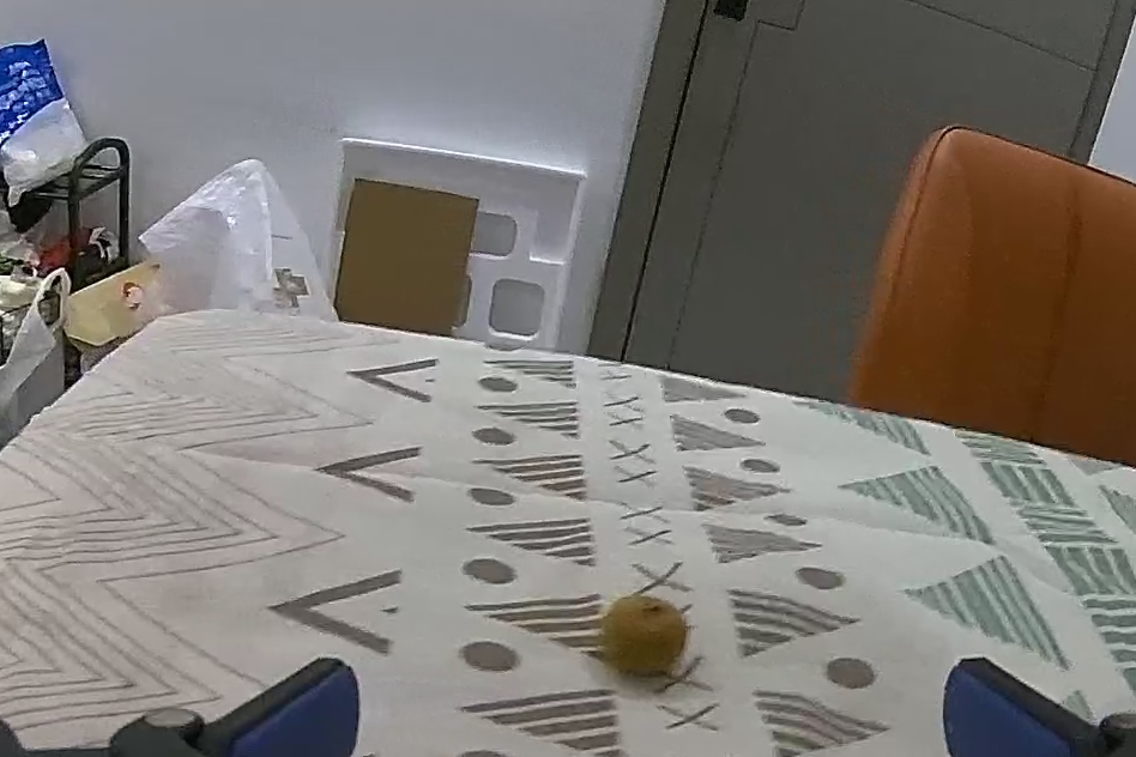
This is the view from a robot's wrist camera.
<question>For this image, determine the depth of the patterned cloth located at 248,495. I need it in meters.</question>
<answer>It's 0.314 m away.</answer>
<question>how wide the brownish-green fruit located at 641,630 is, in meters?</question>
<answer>Close to 0.028 m.</answer>
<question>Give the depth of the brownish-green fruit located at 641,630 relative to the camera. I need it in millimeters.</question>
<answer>Approximately 276 mm.</answer>
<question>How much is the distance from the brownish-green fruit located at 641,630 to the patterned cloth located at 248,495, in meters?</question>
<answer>About 0.160 m apart.</answer>
